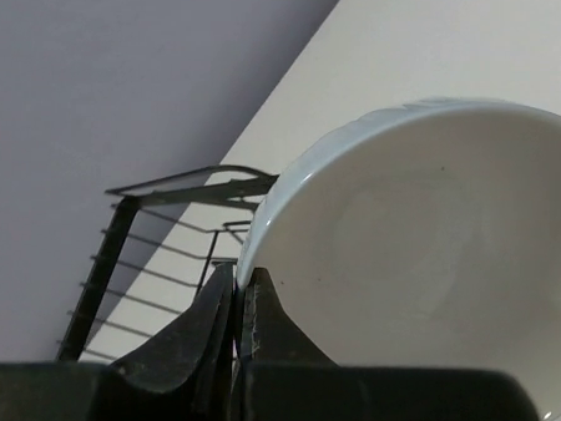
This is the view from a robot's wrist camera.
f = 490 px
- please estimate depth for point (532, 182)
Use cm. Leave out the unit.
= 16
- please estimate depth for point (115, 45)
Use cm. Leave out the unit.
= 50
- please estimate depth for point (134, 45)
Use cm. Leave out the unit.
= 51
